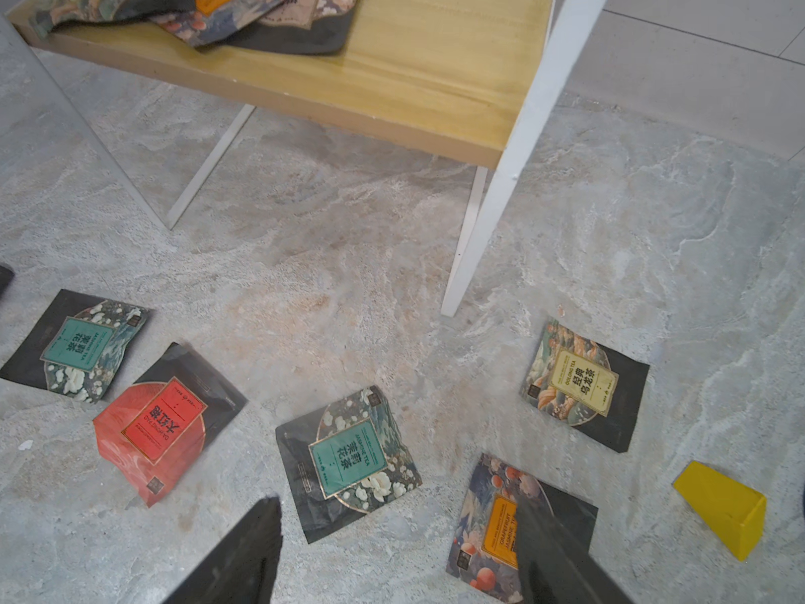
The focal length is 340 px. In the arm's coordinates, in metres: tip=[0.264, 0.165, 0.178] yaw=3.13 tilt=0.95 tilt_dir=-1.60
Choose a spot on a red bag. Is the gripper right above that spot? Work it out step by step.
Red bag: at (163, 424)
Spot straight below the gripper: (392, 512)
Gap right in the picture ≈ -0.178 m
Gap up in the picture ≈ 0.055 m
Picture right, in the arm's axes = (cos(yaw), sin(yaw)) = (cos(3.13), sin(3.13)) = (-1.000, 0.012)
Picture up, in the arm's axes = (-sin(yaw), cos(yaw)) = (-0.012, -1.000)
Move = gap right × picture right + gap up × picture up = -0.178 × (-1.000, 0.012) + 0.055 × (-0.012, -1.000) = (0.177, -0.057) m
Target = tip + move = (0.264, 0.165) + (0.177, -0.057) = (0.441, 0.108) m
Length of the move = √(0.177² + (-0.057)²) = 0.186 m
Lined up (within 0.02 m)? 0.186 ≥ 0.02, so no
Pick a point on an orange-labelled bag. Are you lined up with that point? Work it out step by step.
Orange-labelled bag: at (497, 529)
Spot straight below the gripper: (392, 512)
Gap right in the picture ≈ 0.075 m
Gap up in the picture ≈ -0.009 m
Picture right, in the arm's axes = (cos(yaw), sin(yaw)) = (cos(3.13), sin(3.13)) = (-1.000, 0.012)
Picture up, in the arm's axes = (-sin(yaw), cos(yaw)) = (-0.012, -1.000)
Move = gap right × picture right + gap up × picture up = 0.075 × (-1.000, 0.012) + (-0.009) × (-0.012, -1.000) = (-0.075, 0.010) m
Target = tip + move = (0.264, 0.165) + (-0.075, 0.010) = (0.189, 0.175) m
Length of the move = √((-0.075)² + 0.010²) = 0.076 m
Lined up (within 0.02 m)? 0.076 ≥ 0.02, so no
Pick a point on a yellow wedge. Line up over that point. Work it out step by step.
Yellow wedge: at (723, 507)
Spot straight below the gripper: (392, 512)
Gap right in the picture ≈ 0.231 m
Gap up in the picture ≈ 0.005 m
Picture right, in the arm's axes = (cos(yaw), sin(yaw)) = (cos(3.13), sin(3.13)) = (-1.000, 0.012)
Picture up, in the arm's axes = (-sin(yaw), cos(yaw)) = (-0.012, -1.000)
Move = gap right × picture right + gap up × picture up = 0.231 × (-1.000, 0.012) + 0.005 × (-0.012, -1.000) = (-0.231, -0.002) m
Target = tip + move = (0.264, 0.165) + (-0.231, -0.002) = (0.033, 0.163) m
Length of the move = √((-0.231)² + (-0.002)²) = 0.231 m
Lined up before moving (within 0.02 m)? 0.231 ≥ 0.02, so no
